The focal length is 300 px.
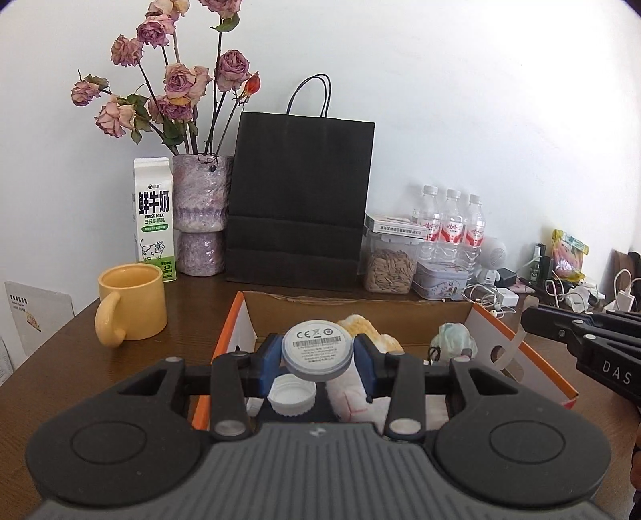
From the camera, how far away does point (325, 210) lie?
0.543 m

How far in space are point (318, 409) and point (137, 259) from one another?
0.460m

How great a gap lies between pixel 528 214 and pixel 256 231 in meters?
0.719

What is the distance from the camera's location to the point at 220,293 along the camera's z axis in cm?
51.2

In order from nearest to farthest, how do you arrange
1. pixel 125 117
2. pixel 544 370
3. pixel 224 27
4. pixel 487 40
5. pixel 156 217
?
pixel 544 370
pixel 224 27
pixel 125 117
pixel 156 217
pixel 487 40

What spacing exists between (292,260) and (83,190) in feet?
1.984

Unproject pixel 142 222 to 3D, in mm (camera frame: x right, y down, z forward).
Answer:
(-311, -79, 462)

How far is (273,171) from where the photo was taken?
0.524m

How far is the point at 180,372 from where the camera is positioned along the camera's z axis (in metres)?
0.085

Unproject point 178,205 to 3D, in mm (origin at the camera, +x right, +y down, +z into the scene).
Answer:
(-262, -116, 512)

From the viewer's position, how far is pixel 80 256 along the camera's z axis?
644 millimetres

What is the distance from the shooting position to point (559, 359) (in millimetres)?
370

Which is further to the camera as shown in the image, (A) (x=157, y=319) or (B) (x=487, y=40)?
(B) (x=487, y=40)

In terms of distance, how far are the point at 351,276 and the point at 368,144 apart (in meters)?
0.253

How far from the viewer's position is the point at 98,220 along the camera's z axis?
0.621 metres

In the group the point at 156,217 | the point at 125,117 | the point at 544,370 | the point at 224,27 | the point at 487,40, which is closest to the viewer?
the point at 544,370

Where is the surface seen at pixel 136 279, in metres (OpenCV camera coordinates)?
(-0.265, 0.018, 0.377)

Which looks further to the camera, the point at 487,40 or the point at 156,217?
the point at 487,40

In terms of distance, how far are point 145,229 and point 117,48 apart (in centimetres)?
35.4

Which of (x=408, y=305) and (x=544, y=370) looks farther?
(x=408, y=305)

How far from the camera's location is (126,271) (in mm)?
372

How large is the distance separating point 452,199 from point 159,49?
2.617ft

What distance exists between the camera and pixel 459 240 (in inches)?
25.27
